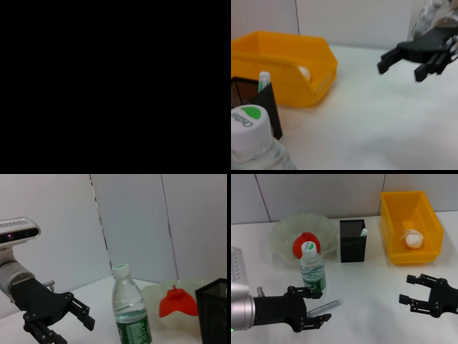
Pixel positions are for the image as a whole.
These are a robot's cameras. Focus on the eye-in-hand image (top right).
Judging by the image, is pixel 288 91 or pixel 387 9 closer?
pixel 288 91

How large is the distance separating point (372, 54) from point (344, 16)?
0.542 ft

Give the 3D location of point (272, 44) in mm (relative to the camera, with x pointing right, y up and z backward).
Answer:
(-170, 102, -532)

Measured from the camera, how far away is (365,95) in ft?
1.64

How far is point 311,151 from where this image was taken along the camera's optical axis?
0.35 meters

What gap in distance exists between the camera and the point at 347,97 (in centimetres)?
49.2

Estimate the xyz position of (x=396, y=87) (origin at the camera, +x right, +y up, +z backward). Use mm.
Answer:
(133, -4, -531)

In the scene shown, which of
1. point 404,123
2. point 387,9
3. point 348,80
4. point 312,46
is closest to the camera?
point 404,123

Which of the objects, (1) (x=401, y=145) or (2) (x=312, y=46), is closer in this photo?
(1) (x=401, y=145)

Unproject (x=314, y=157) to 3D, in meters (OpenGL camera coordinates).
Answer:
(-0.043, -0.114, -0.341)

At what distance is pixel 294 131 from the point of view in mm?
396

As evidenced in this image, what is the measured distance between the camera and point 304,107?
1.504 ft

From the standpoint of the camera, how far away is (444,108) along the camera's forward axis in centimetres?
45.3

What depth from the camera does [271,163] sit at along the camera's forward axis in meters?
0.16

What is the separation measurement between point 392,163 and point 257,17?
51.7cm

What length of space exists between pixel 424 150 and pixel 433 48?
0.17 metres

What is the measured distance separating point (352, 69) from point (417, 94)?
0.20m

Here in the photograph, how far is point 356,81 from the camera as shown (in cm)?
55.9

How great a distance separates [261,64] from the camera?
41.3cm

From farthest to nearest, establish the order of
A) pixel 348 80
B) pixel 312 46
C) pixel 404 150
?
pixel 348 80 > pixel 312 46 > pixel 404 150

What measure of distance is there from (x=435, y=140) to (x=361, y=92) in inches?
7.67

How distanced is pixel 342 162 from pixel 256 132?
217 mm

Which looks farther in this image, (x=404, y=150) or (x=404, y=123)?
(x=404, y=123)
